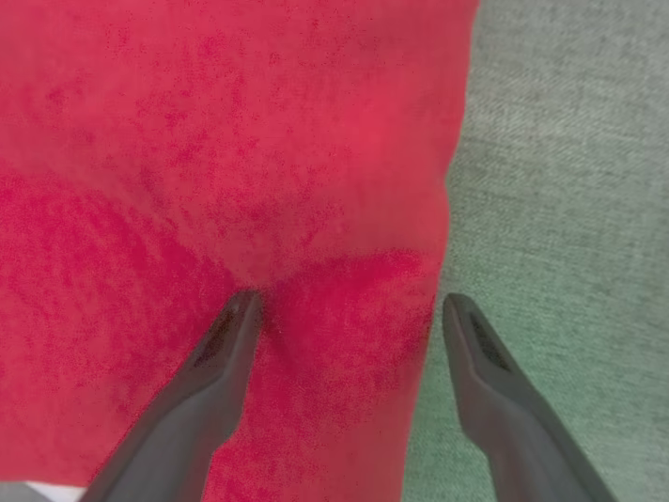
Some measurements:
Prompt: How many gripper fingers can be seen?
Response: Two gripper fingers can be seen.

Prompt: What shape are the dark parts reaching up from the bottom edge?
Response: Long and tapered, with rounded tips

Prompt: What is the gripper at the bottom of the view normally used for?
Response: It is normally used for grasping and holding objects.

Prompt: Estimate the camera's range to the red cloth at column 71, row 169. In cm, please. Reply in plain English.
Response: About 11.3 cm.

